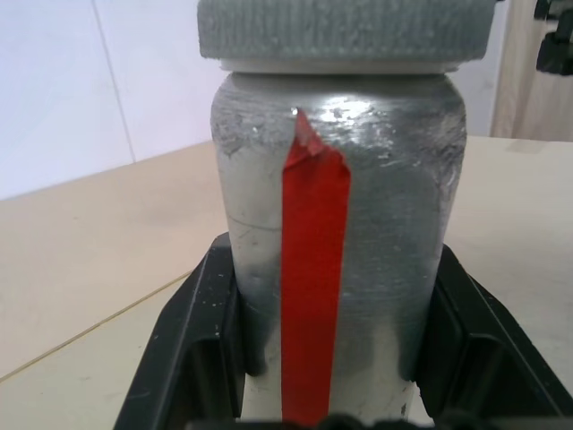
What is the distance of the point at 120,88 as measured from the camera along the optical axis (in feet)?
2.044

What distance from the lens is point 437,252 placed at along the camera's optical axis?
0.208ft

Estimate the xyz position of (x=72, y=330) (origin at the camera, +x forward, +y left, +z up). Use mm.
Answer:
(243, 152, -81)

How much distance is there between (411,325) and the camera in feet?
0.214

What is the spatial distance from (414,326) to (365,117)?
4.0 cm

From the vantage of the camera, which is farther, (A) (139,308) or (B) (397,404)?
(A) (139,308)

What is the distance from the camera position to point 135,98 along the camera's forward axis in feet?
2.118

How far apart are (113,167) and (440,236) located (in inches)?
26.59

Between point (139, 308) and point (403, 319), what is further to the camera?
point (139, 308)

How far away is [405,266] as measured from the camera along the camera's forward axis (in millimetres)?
59

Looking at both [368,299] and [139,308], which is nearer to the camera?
[368,299]

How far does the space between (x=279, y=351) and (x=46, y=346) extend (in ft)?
0.775

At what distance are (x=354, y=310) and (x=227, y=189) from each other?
0.030 meters

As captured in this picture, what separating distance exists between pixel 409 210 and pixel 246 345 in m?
0.043

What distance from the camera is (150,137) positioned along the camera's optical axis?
67.8 cm

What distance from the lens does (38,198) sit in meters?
0.528

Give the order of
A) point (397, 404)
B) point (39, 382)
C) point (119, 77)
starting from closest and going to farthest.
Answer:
1. point (397, 404)
2. point (39, 382)
3. point (119, 77)

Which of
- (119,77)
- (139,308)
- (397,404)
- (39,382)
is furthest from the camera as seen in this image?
(119,77)

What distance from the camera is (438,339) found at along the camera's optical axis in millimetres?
66

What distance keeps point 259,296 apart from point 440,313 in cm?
3.4

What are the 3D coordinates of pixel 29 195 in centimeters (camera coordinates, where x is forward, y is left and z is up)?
(54.3, 40.6, 3.0)

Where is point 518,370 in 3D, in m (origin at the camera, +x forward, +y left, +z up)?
(0.057, -0.037, -0.025)

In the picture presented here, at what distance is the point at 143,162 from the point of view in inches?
25.93
